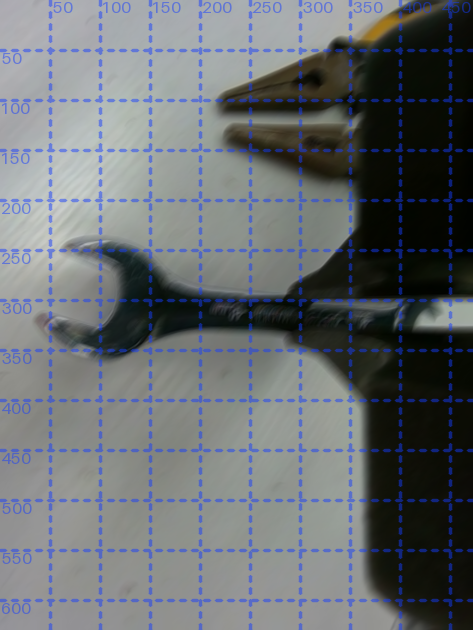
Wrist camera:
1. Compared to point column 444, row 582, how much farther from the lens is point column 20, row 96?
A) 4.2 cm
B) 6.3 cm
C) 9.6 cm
C)
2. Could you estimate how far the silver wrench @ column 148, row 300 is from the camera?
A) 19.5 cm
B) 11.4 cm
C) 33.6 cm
B)
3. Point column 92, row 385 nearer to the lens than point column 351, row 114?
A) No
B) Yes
B)
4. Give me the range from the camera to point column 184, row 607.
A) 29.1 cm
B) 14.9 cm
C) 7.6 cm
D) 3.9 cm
B)
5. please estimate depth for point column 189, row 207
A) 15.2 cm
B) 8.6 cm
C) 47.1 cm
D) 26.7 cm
A)
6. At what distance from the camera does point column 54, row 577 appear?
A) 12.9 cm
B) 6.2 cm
A)
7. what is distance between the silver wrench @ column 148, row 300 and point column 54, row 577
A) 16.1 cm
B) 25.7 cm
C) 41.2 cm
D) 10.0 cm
D)
